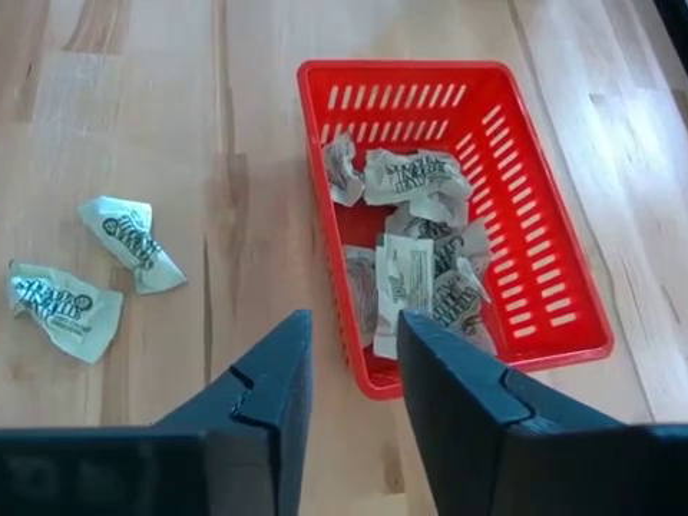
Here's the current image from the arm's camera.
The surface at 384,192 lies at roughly 9.4 inches from the camera.
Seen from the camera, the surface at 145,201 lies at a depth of 9.1 inches.
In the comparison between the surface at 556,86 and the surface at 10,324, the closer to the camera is the surface at 10,324.
